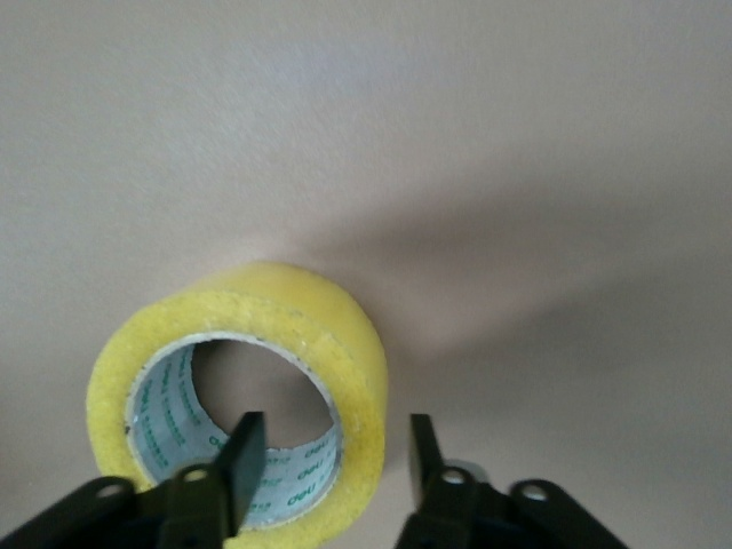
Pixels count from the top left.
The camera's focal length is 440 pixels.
camera to the spot at pixel column 342, row 44 distance pls
Options: 18 inches | 30 inches | 7 inches | 11 inches
=> 7 inches
What's the straight distance from the spot at pixel column 378, row 94 over to the spot at pixel column 243, row 82?
Options: 2 inches | 4 inches
=> 2 inches
Let me know the depth of the spot at pixel column 321, row 189.
Options: 14 inches | 4 inches | 7 inches
=> 7 inches
Any idea how far the spot at pixel column 348, row 106 is from the spot at pixel column 577, row 79?
Options: 5 inches | 8 inches | 3 inches | 13 inches
=> 3 inches
How far is the spot at pixel column 348, row 106 from where the picture was taken?
Options: 28 inches | 7 inches | 14 inches
=> 7 inches
distance the spot at pixel column 342, row 44 and the spot at pixel column 347, row 246
Roughly is fine.
=> 3 inches
How far is the spot at pixel column 577, row 79 from where the picture was taken?
Options: 4 inches | 6 inches
=> 6 inches
camera to the spot at pixel column 347, row 246 distance pls
Options: 12 inches | 4 inches | 7 inches | 3 inches
=> 7 inches
